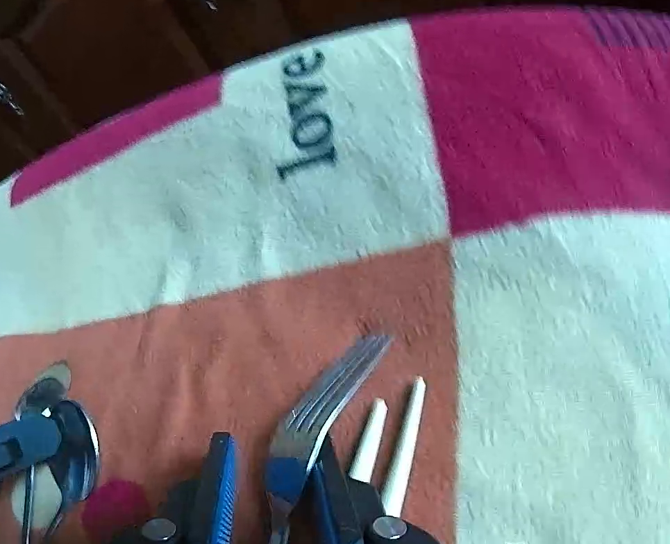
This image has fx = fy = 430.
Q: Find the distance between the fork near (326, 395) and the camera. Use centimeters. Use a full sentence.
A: The distance from the camera to the fork near (326, 395) is 12.6 cm.
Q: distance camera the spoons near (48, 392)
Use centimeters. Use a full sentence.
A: The range from the camera to the spoons near (48, 392) is 16.0 cm.
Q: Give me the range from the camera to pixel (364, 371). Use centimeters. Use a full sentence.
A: Measured from the camera, pixel (364, 371) is 13.1 cm away.
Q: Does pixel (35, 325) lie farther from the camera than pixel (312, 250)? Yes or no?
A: Yes.
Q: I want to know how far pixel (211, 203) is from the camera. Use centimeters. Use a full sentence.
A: From the lens, pixel (211, 203) is about 17.5 cm away.
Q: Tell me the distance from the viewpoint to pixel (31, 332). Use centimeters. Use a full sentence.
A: The z-distance from the camera to pixel (31, 332) is 19.7 cm.
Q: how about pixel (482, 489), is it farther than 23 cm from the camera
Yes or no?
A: No.
